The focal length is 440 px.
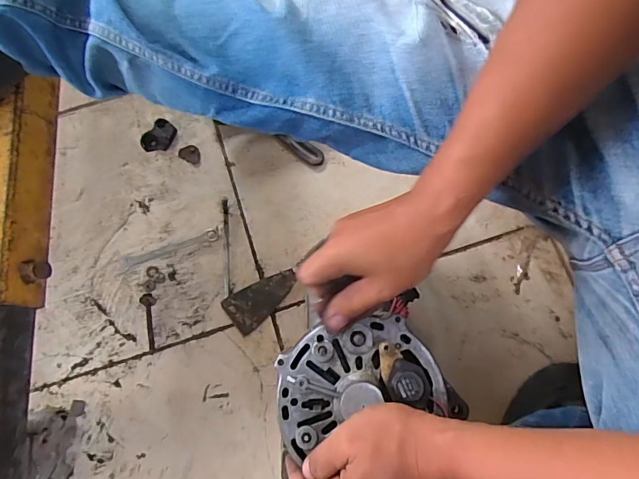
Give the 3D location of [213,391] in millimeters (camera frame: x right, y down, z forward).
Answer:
(-142, 203, 582)

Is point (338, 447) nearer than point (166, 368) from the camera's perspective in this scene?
Yes

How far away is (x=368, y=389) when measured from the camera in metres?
0.334

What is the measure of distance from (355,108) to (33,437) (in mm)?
509

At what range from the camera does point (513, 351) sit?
58.1 centimetres

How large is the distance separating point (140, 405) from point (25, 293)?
0.208 metres

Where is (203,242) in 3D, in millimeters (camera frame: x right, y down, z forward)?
(-167, 5, 626)

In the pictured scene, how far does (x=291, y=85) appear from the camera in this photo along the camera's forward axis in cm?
39.8

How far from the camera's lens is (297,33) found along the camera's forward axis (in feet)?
1.215

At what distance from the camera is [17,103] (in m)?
0.497

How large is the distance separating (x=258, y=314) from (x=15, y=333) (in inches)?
10.84

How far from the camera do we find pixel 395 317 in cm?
36.1

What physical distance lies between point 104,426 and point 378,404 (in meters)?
0.426

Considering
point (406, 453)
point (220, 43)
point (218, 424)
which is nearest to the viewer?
point (406, 453)

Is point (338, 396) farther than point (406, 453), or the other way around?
point (338, 396)

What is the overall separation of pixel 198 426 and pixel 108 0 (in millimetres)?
499

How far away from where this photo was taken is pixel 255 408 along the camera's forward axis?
57.5 cm

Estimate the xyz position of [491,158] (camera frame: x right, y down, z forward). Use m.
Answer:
(0.113, -0.053, 0.284)

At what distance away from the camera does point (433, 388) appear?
0.349 m

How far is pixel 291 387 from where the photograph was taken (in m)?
0.352

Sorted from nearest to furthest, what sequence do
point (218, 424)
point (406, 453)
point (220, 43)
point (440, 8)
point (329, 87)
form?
point (406, 453), point (440, 8), point (329, 87), point (220, 43), point (218, 424)

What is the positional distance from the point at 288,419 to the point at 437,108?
27.6cm

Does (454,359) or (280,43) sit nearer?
(280,43)
